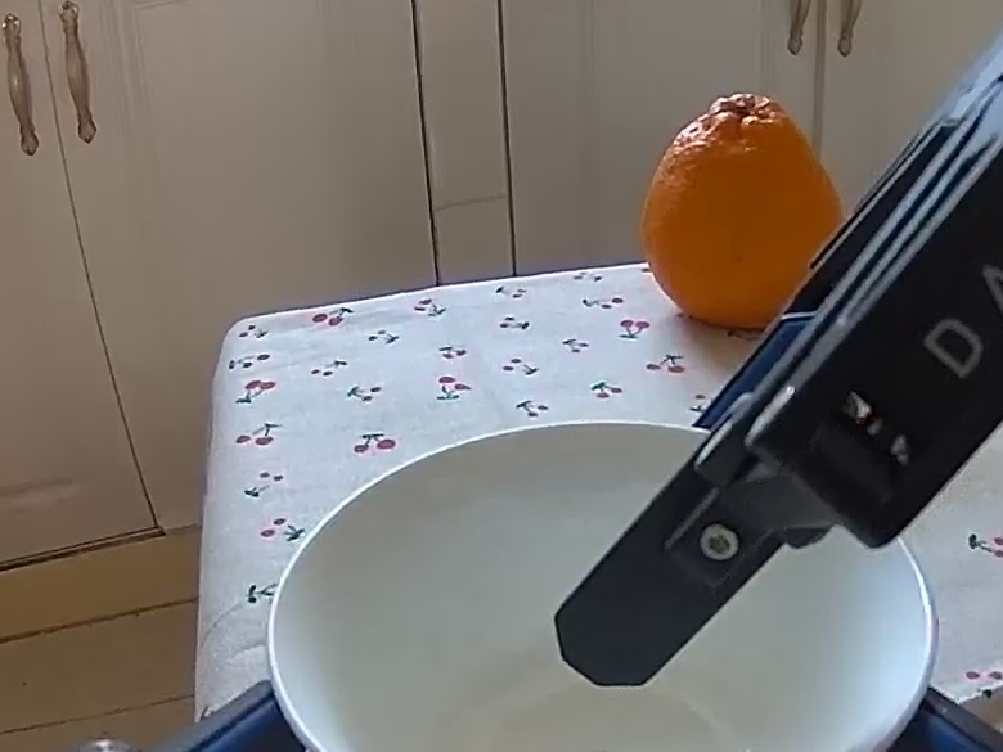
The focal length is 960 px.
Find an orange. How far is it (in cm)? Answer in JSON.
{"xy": [741, 202], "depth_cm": 34.5}
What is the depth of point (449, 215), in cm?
97.5
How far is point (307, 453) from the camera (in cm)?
30.4
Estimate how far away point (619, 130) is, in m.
0.991
